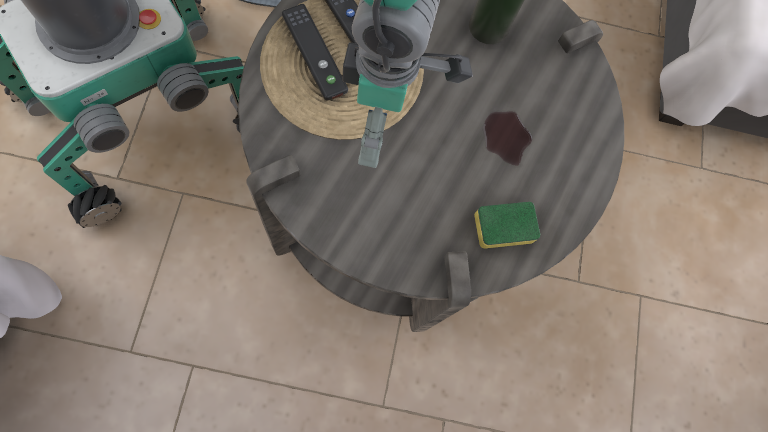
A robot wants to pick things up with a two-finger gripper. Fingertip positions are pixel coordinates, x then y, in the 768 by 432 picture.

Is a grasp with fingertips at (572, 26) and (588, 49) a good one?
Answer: Yes

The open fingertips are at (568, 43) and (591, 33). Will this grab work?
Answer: No

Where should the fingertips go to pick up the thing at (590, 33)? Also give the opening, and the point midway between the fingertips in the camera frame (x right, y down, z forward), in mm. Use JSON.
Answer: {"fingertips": [[568, 22], [590, 55]], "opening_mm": 79, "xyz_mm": [366, -332, 1078]}

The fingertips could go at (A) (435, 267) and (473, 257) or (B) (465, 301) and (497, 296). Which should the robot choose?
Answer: A

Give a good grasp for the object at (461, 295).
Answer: [[440, 280], [473, 279]]

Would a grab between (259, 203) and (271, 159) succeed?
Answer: Yes

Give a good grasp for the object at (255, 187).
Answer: [[265, 160], [280, 195]]

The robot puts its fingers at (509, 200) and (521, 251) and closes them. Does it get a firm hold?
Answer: Yes

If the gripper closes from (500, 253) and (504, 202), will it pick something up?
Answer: Yes

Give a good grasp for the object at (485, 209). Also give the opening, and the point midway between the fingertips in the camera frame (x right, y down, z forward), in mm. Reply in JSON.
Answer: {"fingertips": [[500, 202], [509, 252]], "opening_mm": 87, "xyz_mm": [201, 19, 956]}

